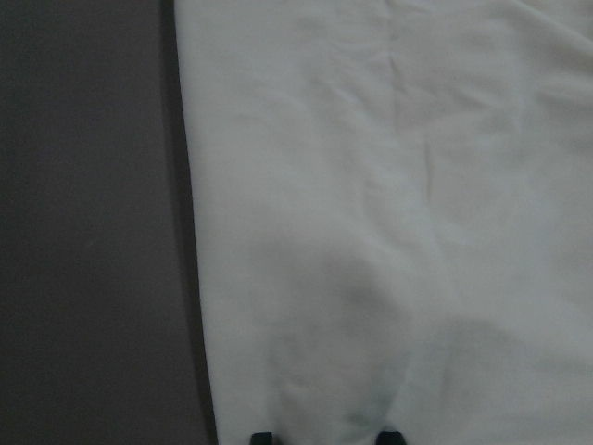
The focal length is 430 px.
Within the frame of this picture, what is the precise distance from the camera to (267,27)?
0.583 ft

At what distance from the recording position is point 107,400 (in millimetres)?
147

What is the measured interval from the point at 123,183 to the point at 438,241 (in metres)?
0.12

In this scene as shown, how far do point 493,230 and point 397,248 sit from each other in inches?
1.76

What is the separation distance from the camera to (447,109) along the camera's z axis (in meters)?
0.18

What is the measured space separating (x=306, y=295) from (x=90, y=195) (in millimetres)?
86

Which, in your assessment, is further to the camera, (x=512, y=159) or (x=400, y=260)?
(x=512, y=159)

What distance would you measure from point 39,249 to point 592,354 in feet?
0.71

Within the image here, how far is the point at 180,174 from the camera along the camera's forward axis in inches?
6.42

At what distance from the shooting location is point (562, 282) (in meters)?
0.18

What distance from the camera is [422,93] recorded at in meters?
0.18

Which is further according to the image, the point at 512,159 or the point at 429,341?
the point at 512,159

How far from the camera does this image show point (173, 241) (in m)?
0.16

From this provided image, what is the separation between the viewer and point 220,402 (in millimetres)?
152

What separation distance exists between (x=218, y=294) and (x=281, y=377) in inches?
1.45

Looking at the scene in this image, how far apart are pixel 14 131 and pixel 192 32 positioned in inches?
2.96

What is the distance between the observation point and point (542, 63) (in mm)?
194

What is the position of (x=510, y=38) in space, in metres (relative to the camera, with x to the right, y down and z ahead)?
(0.095, -0.083, 0.191)

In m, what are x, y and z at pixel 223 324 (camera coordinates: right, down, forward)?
(-0.026, 0.036, 0.154)

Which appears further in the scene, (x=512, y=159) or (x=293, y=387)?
(x=512, y=159)

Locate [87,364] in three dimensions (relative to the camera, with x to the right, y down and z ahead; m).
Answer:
(-0.072, 0.048, 0.148)
